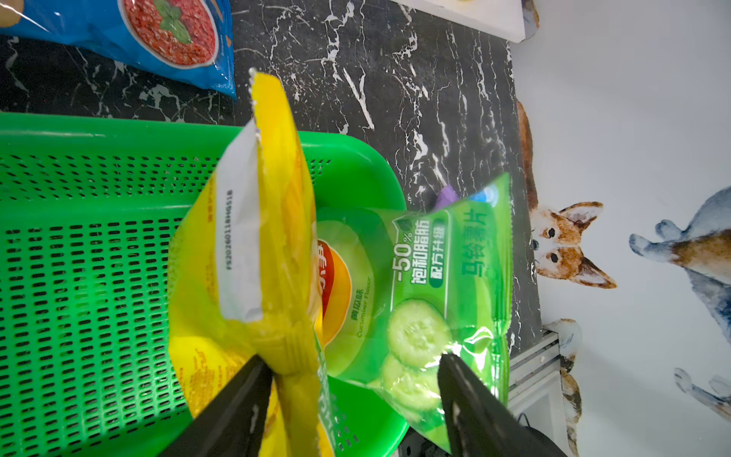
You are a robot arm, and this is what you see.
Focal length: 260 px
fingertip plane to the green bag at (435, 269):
6 centimetres
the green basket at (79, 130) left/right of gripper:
Left
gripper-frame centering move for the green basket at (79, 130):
Left 15 centimetres, up 7 centimetres
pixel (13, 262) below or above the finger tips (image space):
Above
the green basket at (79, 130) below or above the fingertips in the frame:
Above
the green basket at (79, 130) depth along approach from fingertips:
8 centimetres
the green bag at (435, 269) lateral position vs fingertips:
Right 5 centimetres
